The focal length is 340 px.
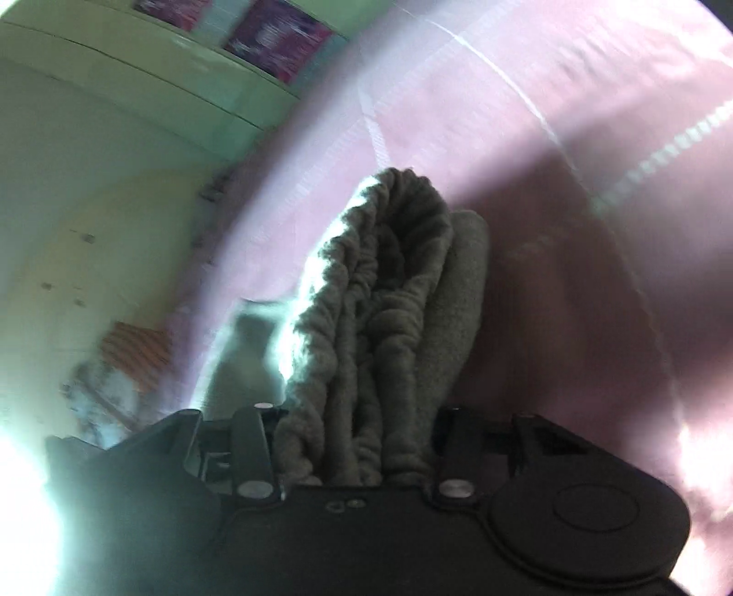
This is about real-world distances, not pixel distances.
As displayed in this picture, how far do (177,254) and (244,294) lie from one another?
91.8 centimetres

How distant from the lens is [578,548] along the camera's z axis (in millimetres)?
36

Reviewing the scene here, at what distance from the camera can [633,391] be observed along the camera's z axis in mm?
103

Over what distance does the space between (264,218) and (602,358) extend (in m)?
0.630

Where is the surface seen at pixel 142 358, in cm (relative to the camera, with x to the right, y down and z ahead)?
(-60.1, 12.6, 80.0)

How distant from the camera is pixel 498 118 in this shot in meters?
0.223

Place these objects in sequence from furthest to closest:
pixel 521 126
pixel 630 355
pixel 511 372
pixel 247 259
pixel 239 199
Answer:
1. pixel 239 199
2. pixel 247 259
3. pixel 521 126
4. pixel 511 372
5. pixel 630 355

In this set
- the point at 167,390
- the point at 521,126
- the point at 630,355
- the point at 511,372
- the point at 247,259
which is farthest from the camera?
the point at 167,390

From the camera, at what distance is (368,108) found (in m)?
0.442

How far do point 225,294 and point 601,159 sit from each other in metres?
0.666

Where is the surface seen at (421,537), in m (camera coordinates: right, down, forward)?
(0.010, 0.037, 0.046)

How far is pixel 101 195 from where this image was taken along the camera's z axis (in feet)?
3.565

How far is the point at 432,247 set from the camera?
0.131 m

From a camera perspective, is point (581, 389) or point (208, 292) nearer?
point (581, 389)

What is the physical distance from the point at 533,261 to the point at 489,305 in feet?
0.114

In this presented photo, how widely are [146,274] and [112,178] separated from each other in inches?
21.22

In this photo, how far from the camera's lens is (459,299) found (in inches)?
4.85

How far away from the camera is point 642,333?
0.108 m

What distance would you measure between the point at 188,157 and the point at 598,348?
1.909 metres

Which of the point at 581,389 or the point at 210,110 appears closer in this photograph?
the point at 581,389

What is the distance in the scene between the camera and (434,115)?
296mm

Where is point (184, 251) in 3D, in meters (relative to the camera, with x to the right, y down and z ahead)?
(-0.738, -0.256, 1.288)

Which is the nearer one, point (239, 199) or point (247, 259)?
point (247, 259)
